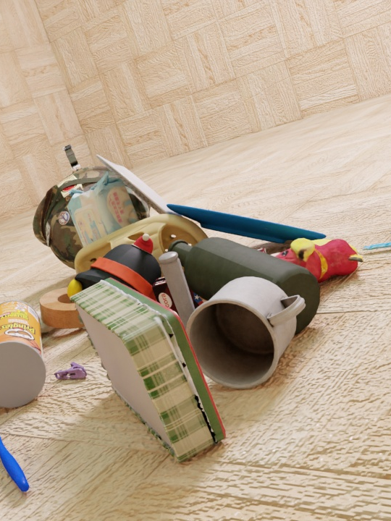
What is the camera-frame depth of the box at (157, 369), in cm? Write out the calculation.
Edge pixels: (110, 278), (193, 457)
True size across the view ~ 17.1 cm
Size in the image = sqrt((193 - 110)**2 + (457 - 278)**2) = 197 px
Focal length ~ 660 px
Depth = focal length * true size / size in the image = 660 * 17.1 / 197 = 57.3 cm
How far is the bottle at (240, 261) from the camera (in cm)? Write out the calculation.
Edge pixels: (170, 248), (318, 304)
True size across the view ~ 17.1 cm
Size in the image = sqrt((318 - 170)**2 + (304 - 248)**2) = 158 px
Depth = focal length * true size / size in the image = 660 * 17.1 / 158 = 71.4 cm
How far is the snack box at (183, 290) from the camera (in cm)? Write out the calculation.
Edge pixels: (180, 319), (248, 284)
True size across the view ~ 9.2 cm
Size in the image = sqrt((248 - 180)**2 + (319 - 284)**2) = 76 px
Depth = focal length * true size / size in the image = 660 * 9.2 / 76 = 79.9 cm
